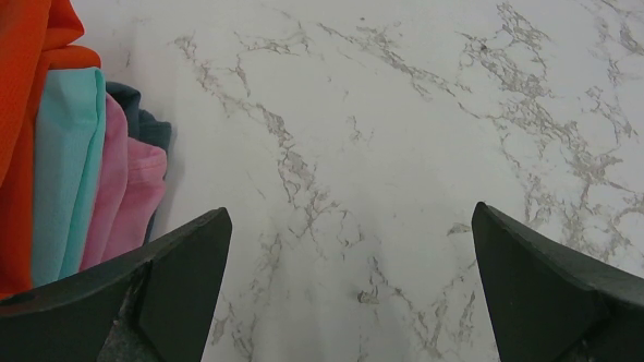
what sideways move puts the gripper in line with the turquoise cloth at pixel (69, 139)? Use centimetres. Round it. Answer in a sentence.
Relative to the jaws, the side-to-side position of the turquoise cloth at pixel (69, 139) is 11 cm left.

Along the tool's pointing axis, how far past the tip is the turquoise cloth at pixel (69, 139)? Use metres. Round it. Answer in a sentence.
Moving straight along its axis, the tool tip reaches the level of the turquoise cloth at pixel (69, 139) after 0.03 m.

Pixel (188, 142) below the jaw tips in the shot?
No.

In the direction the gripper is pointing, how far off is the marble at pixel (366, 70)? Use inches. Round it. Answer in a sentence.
Along the gripper's pointing direction, the marble at pixel (366, 70) lies ahead of the fingertips by 6 in.

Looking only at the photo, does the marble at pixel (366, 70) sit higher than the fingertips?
Yes.

